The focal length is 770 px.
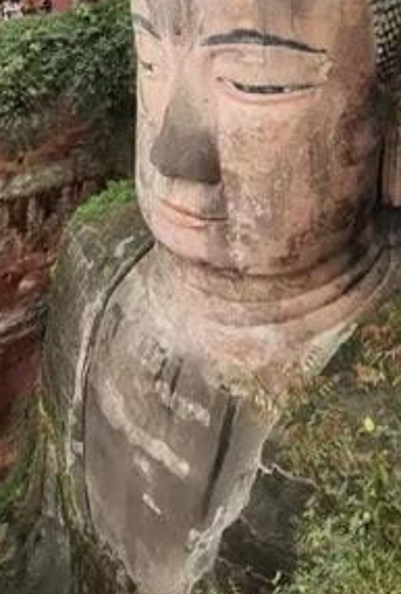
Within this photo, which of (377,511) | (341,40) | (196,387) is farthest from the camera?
(196,387)

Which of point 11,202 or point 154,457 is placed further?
point 11,202

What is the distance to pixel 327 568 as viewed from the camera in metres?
2.96

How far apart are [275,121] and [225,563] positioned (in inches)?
91.5

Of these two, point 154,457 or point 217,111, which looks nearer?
point 217,111

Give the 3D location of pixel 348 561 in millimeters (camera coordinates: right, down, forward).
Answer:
(480, 845, 2809)

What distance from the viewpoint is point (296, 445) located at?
165 inches

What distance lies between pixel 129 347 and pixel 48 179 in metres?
4.37

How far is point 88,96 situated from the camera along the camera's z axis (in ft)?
28.3

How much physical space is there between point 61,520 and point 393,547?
3687 millimetres

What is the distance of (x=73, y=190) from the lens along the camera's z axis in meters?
9.17

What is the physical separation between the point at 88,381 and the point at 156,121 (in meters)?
1.95

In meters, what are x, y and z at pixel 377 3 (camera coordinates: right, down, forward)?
(0.95, -1.57, 3.95)

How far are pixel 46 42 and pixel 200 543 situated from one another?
590 centimetres

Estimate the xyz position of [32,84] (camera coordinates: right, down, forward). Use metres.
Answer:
(-1.88, -2.37, 8.24)

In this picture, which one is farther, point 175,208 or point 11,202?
point 11,202

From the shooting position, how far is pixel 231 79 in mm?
3919

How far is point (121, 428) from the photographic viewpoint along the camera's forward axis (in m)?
5.09

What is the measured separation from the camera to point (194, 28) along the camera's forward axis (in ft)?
12.9

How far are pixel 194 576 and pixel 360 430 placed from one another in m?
1.31

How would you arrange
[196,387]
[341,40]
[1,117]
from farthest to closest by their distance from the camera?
[1,117]
[196,387]
[341,40]

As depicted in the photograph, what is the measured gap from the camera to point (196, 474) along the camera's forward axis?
4643 millimetres

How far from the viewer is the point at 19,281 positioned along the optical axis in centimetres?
921
